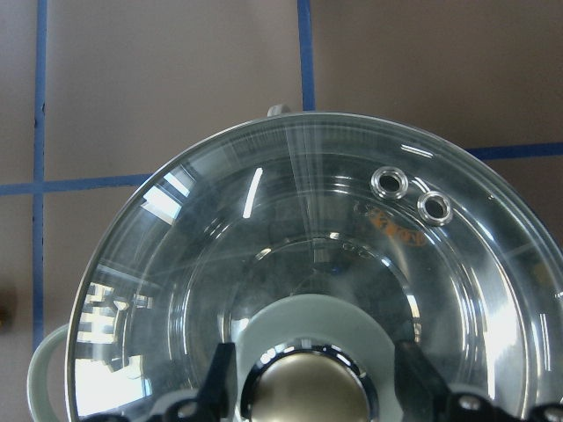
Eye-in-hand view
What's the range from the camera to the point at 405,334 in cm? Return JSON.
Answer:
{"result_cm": 27.1}
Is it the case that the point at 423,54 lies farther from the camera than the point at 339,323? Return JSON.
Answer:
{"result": true}
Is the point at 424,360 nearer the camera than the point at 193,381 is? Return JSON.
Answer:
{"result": true}
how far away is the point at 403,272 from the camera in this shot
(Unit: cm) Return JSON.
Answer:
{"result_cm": 27.1}
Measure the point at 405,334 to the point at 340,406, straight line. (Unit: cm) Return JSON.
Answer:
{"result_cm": 15.7}
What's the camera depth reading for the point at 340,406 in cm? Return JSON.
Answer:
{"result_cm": 12.9}
